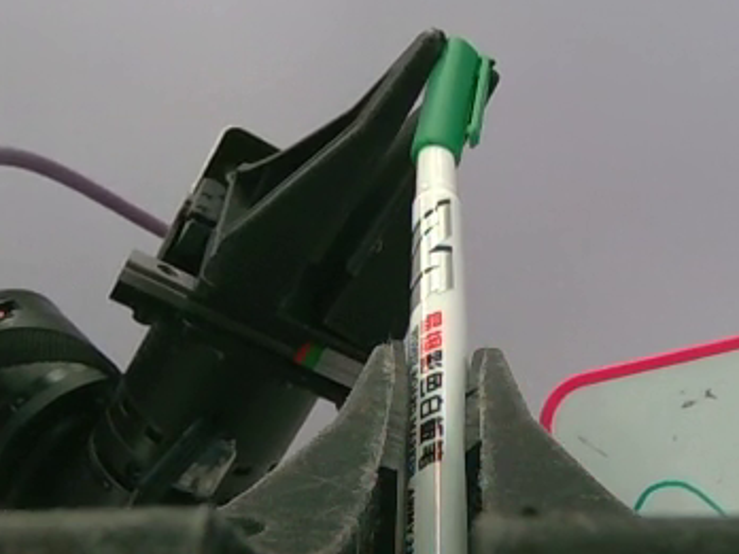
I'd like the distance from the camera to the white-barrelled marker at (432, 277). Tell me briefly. 150 millimetres.
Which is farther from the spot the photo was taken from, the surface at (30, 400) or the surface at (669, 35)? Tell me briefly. Probably the surface at (669, 35).
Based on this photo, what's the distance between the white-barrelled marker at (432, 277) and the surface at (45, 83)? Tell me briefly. That's roughly 667 millimetres.
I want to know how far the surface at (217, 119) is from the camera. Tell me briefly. I'd say 756 millimetres.
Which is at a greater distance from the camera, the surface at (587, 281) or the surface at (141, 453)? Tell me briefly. The surface at (587, 281) is farther.
